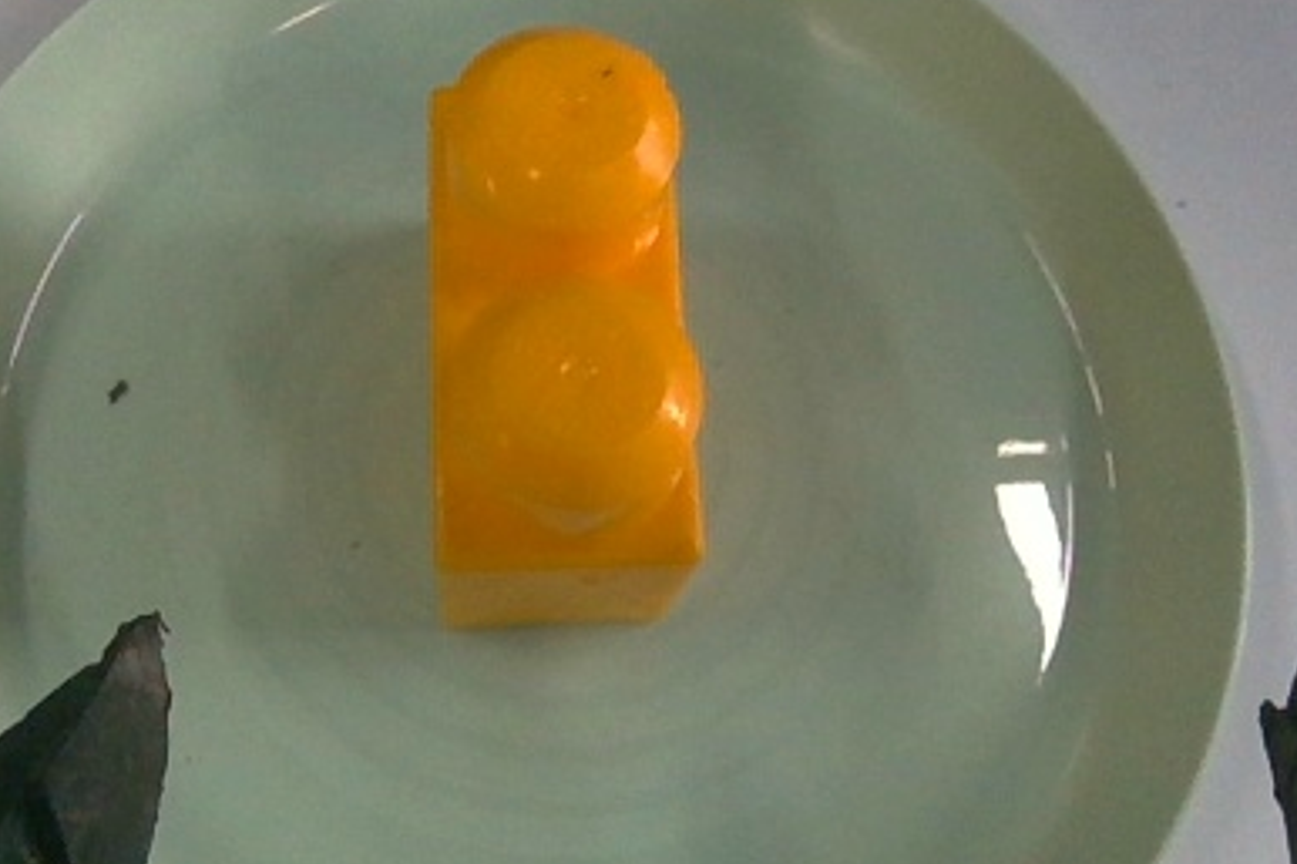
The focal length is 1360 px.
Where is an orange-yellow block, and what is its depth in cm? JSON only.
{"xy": [562, 331], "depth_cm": 14.5}
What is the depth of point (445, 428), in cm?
15.2
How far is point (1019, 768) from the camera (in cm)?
18.9
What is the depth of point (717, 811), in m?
0.183
